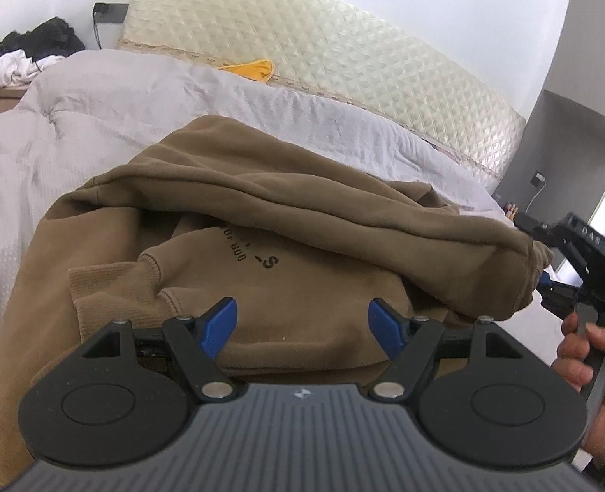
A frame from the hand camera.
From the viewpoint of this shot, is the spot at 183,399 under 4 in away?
Yes
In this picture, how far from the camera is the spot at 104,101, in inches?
18.7
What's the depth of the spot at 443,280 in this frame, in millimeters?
255
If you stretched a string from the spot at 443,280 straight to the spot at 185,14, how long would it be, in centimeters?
107.5
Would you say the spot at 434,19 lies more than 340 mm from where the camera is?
Yes
